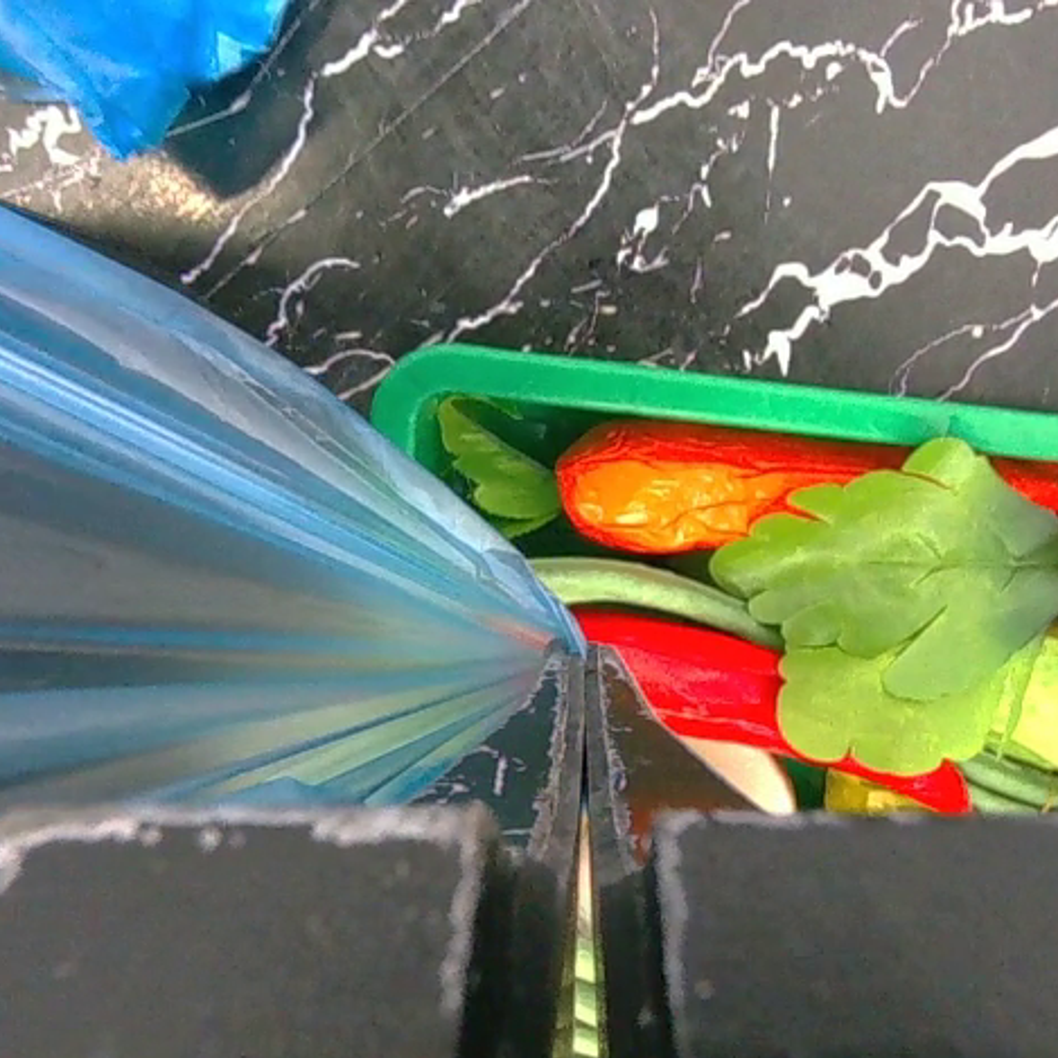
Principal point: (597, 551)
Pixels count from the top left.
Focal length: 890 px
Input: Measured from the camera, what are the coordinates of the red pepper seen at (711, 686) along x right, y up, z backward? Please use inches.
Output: (1.2, -1.4, -9.4)
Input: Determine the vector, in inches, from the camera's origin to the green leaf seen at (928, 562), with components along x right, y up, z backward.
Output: (3.5, -0.1, -9.3)
